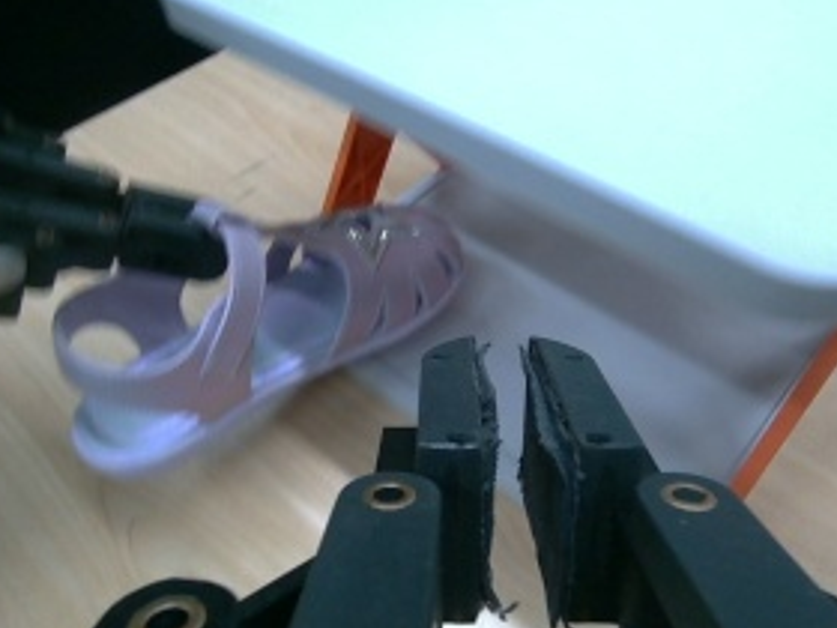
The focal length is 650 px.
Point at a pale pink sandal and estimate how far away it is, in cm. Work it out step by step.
Pixel: (309, 312)
Edge pixels: (84, 394), (412, 210)
Apparent size = sqrt((412 - 84)^2 + (394 - 210)^2) = 376 px
Physical size ≈ 15.1 cm
Distance = focal length * physical size / apparent size = 650 * 15.1 / 376 = 26.1 cm
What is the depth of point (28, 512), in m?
0.286
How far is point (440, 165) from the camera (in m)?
0.395
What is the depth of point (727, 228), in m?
0.125
